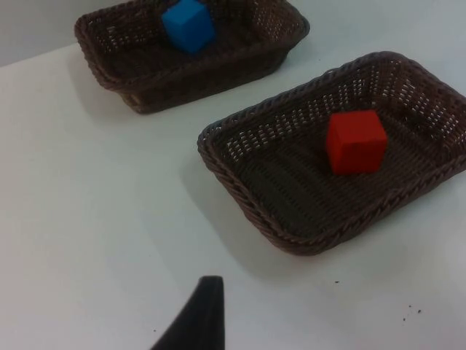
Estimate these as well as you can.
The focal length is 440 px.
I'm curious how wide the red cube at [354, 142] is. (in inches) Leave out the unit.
2.7
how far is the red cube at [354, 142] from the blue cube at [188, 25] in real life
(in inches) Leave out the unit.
12.0
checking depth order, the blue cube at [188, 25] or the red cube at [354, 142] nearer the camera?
red cube
